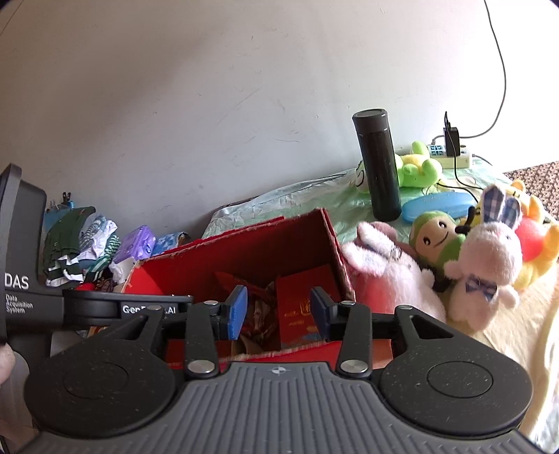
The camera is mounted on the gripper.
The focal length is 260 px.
point [109, 280] camera depth: 21.3 inches.
point [384, 35] depth value: 18.8 inches.
nearer item, point [372, 270] vs point [114, 133]: Point [372, 270].
point [384, 35]–point [499, 210] distance: 20.7 inches.
distance camera to point [243, 182]: 28.5 inches.
point [499, 210] vs point [208, 275] nearer camera: Point [499, 210].
straight-line distance point [208, 275] to point [243, 182]: 15.7 inches.
